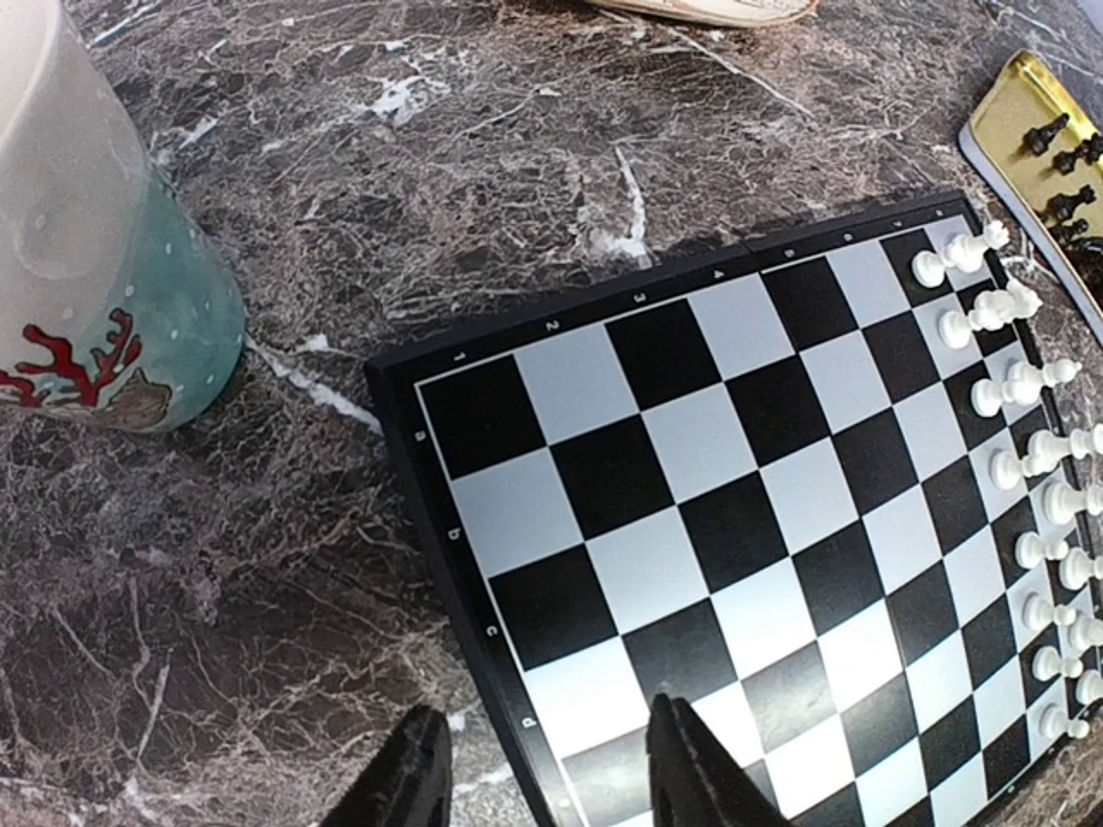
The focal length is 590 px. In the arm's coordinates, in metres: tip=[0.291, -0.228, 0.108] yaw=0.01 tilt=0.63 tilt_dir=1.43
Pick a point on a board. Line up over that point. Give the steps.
Board: at (695, 481)
Spot straight below the gripper: (521, 648)
Offset right in the image ≈ 0.057 m
Offset up in the image ≈ 0.050 m
Image right, in the arm's axes = (cos(yaw), sin(yaw)) = (cos(0.01), sin(0.01)) = (1.000, 0.010)
Image up, in the arm's axes = (-sin(yaw), cos(yaw)) = (-0.010, 1.000)
Move = offset right · image right + offset up · image up = 0.057 · (1.000, 0.010) + 0.050 · (-0.010, 1.000) = (0.057, 0.051) m
Goal = tip + move = (0.291, -0.228) + (0.057, 0.051) = (0.348, -0.177) m
Length of the move = √(0.057² + 0.051²) = 0.076 m
Lined up to begin with (within 0.02 m)? 0.076 ≥ 0.02, so no
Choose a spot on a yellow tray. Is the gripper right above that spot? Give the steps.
Yellow tray: at (1028, 173)
Spot straight below the gripper: (521, 648)
Offset right in the image ≈ 0.296 m
Offset up in the image ≈ 0.217 m
Image right, in the arm's axes = (cos(yaw), sin(yaw)) = (cos(0.01), sin(0.01)) = (1.000, 0.010)
Image up, in the arm's axes = (-sin(yaw), cos(yaw)) = (-0.010, 1.000)
Move = offset right · image right + offset up · image up = 0.296 · (1.000, 0.010) + 0.217 · (-0.010, 1.000) = (0.294, 0.220) m
Goal = tip + move = (0.291, -0.228) + (0.294, 0.220) = (0.585, -0.008) m
Length of the move = √(0.294² + 0.220²) = 0.367 m
Lined up (within 0.02 m)? 0.367 ≥ 0.02, so no
